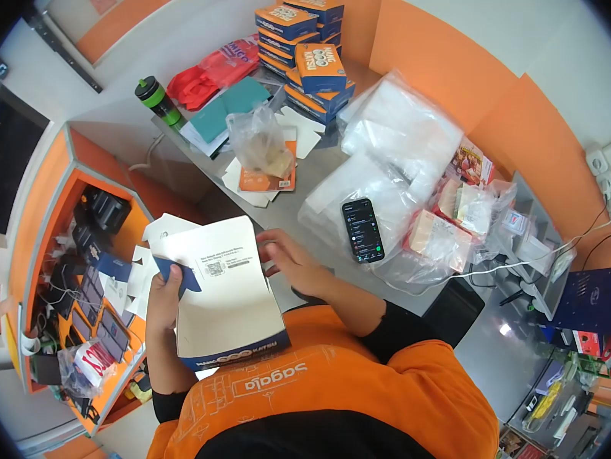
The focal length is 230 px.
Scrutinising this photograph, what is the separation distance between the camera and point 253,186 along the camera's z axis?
63.8cm

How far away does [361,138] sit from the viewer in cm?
63.8

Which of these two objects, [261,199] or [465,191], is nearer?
[465,191]

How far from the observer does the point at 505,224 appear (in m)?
0.54

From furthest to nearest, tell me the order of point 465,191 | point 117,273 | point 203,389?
point 117,273, point 465,191, point 203,389

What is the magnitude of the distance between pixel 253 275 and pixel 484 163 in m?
0.82

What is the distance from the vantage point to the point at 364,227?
602mm

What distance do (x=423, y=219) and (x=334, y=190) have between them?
248mm

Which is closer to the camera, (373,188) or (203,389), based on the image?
(203,389)

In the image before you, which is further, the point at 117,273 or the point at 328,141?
the point at 328,141

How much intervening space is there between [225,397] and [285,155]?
58.0 cm

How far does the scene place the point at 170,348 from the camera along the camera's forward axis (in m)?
0.31

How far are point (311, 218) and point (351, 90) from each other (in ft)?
1.28

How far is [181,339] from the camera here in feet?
1.05

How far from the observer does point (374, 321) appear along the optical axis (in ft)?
1.16

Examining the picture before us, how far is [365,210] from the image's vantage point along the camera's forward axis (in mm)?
607

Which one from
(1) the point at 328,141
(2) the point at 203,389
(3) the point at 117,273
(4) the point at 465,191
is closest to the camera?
(2) the point at 203,389

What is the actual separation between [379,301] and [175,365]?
372 mm

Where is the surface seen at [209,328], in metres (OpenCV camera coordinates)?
(-0.180, 0.184, 0.384)

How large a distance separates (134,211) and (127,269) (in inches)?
8.93

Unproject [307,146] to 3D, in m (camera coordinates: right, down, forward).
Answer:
(0.004, -0.248, 0.668)

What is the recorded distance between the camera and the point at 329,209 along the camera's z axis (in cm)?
62.2

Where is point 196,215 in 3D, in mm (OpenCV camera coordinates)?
(-777, -101, 1540)
